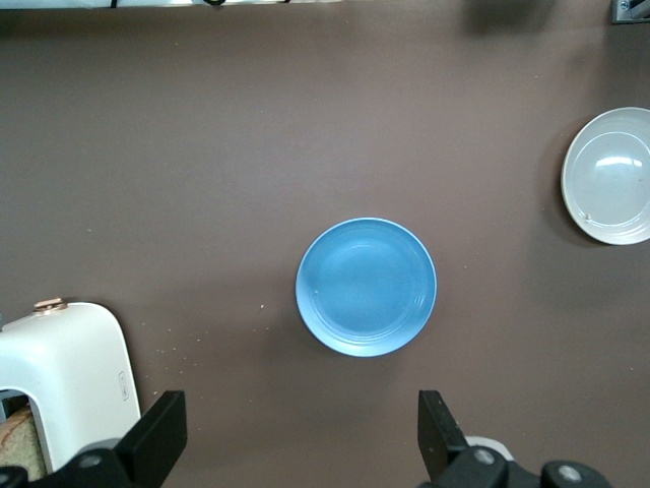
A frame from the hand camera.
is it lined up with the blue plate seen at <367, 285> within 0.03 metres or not no
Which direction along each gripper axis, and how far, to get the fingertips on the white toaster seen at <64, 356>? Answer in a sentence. In the end effector's own frame, reaching the white toaster seen at <64, 356> takes a move of 27.2 centimetres left, 7.5 centimetres down and 24.7 centimetres forward.
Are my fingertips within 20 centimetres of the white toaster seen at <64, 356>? no
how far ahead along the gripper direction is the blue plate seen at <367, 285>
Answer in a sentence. Along the gripper's pointing direction, the blue plate seen at <367, 285> lies ahead of the fingertips by 40.3 centimetres.
